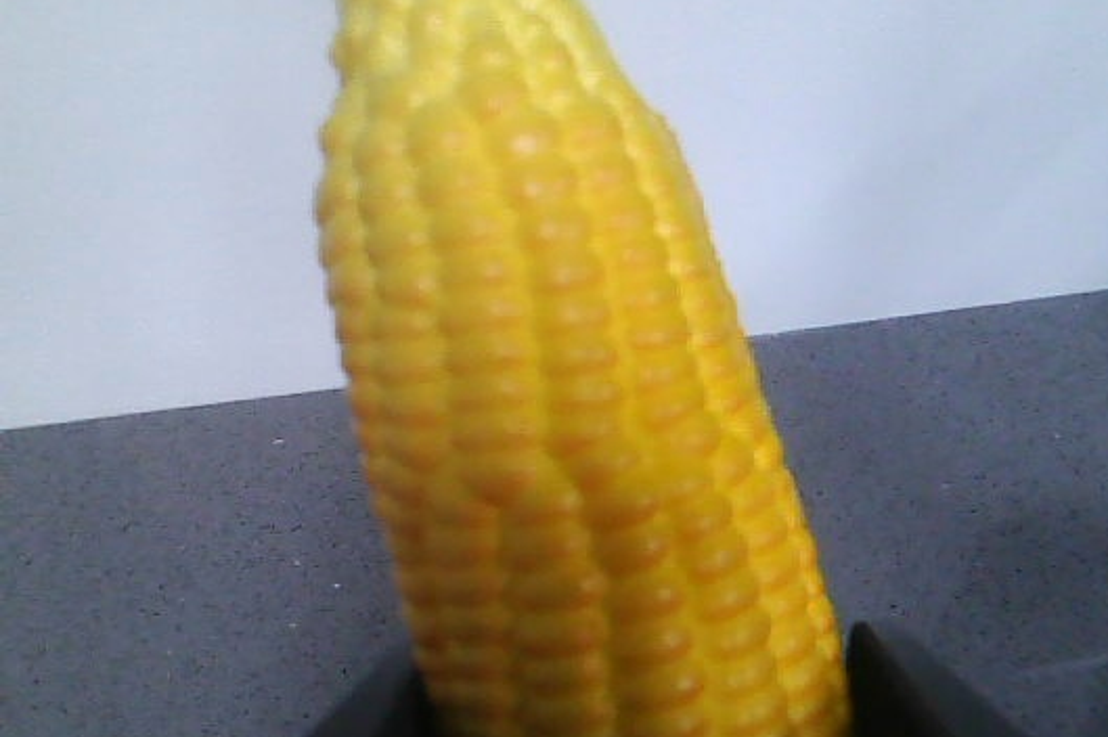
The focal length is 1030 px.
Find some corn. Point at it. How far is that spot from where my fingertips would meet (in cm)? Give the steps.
Where the fingertips would meet: at (646, 700), depth ≈ 12.0 cm
Corn: at (621, 618), depth ≈ 9.3 cm
Forward = object depth - fingertip depth = 9.3 - 12.0 = -2.7 cm
Right of the fingertips ≈ -0.2 cm
Down from the fingertips ≈ -1.4 cm
Straight-line distance = sqrt(forward^2 + right^2 + down^2) = sqrt((-2.7)^2 + (-0.2)^2 + (-1.4)^2) = 3.0 cm
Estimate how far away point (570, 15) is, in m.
0.096
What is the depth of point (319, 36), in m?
0.441
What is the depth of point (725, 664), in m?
0.096
